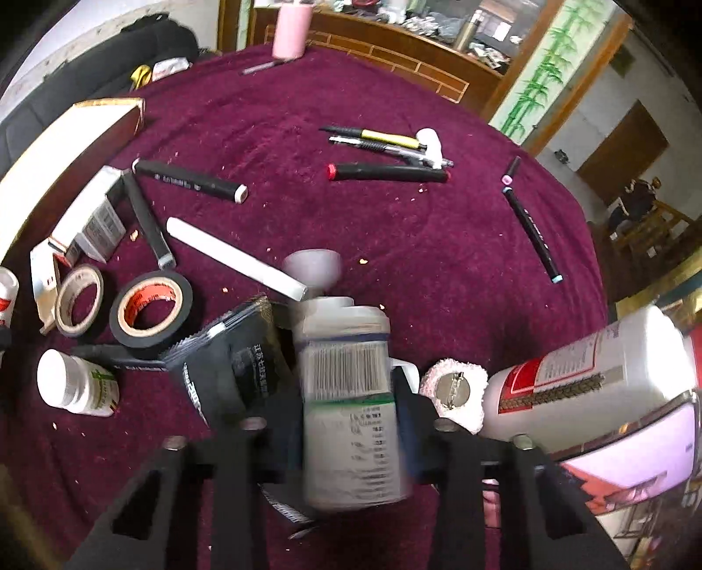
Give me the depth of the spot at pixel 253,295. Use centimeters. 17.5 centimeters
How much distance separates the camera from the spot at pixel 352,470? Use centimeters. 8.0 centimeters
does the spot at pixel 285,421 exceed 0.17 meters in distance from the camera no
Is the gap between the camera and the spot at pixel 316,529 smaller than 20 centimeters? yes
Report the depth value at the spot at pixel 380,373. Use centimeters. 9.9 centimeters
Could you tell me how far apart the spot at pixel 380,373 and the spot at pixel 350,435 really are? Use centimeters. 2.6 centimeters
